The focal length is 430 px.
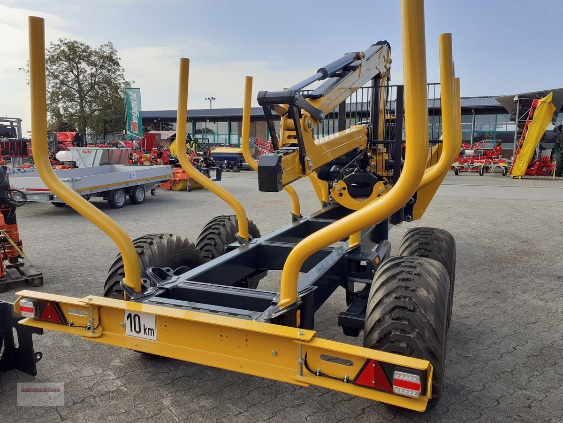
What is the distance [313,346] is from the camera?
220cm

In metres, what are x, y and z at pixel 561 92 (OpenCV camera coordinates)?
(13.58, -5.76, 21.05)

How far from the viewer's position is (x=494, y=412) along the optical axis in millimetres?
2838

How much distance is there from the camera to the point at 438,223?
980cm

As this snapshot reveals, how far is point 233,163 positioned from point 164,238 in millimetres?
23745

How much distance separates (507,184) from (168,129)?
3302cm

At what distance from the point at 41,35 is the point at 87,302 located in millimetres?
1593

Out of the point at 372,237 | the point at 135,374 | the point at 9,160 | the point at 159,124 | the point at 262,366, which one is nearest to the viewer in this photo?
the point at 262,366

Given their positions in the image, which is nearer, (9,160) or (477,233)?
(477,233)

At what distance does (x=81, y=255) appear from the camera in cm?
687

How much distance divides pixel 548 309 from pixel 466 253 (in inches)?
97.6

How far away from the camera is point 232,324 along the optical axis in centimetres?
241

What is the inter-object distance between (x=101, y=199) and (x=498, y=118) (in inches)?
1078

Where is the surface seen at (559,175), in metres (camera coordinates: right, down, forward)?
(13.78, -1.80, 21.50)

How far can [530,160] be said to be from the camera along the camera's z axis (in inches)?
826

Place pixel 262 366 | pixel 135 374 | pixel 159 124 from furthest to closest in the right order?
pixel 159 124 → pixel 135 374 → pixel 262 366

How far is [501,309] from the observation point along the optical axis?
4598mm

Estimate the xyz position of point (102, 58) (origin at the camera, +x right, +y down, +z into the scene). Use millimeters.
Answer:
(-15984, -13561, 38688)

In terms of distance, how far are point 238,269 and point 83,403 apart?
1552 millimetres

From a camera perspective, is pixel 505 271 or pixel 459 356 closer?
pixel 459 356

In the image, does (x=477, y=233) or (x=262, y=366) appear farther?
(x=477, y=233)

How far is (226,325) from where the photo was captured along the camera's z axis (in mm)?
2400

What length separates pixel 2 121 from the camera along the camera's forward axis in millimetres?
20953
